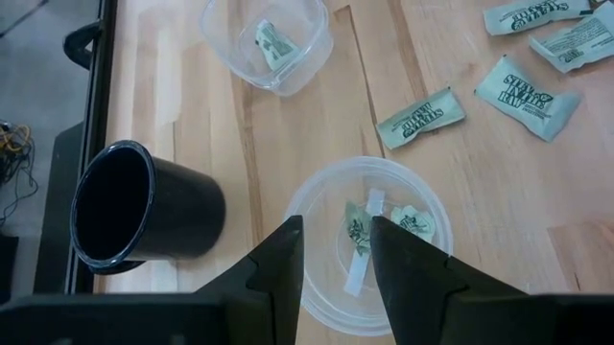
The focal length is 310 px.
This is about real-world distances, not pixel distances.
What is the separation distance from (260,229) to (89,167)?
0.156 meters

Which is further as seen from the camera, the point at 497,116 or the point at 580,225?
the point at 497,116

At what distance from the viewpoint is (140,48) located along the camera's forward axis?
43.7 cm

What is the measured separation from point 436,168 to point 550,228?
7.8cm

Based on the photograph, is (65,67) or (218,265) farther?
(65,67)

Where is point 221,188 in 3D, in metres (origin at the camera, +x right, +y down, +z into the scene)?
(-0.089, 0.013, 0.312)

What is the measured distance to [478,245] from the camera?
0.673 feet

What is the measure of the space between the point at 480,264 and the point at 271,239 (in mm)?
174

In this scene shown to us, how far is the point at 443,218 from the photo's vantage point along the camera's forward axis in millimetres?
173

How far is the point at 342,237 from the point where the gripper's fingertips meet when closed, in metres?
0.139

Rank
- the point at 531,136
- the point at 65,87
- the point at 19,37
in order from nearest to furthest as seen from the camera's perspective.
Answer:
the point at 531,136 → the point at 65,87 → the point at 19,37

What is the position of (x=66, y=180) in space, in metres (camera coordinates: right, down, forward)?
(-1.599, 0.036, 2.023)

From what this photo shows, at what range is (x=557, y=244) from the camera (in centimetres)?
18.7

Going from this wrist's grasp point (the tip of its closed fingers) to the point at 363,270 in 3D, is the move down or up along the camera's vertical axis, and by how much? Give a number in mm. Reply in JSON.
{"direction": "down", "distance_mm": 52}

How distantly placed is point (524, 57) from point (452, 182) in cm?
10.3

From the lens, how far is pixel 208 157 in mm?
329

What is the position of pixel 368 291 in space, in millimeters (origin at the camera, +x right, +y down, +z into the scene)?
(43, 85, 225)

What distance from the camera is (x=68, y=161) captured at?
81.23 inches

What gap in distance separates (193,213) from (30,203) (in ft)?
8.697

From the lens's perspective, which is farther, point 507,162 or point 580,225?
point 507,162

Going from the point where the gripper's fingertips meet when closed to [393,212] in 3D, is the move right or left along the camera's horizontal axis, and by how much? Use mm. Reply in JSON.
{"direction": "right", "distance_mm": 51}

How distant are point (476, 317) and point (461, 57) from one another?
0.787 feet

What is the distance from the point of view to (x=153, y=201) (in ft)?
0.736

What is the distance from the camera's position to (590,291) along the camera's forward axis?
0.176m

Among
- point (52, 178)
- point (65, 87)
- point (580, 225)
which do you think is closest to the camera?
point (580, 225)

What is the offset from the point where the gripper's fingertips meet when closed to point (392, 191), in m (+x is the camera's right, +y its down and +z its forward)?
(0.051, -0.007, 0.119)

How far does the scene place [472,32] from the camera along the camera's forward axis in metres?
0.240
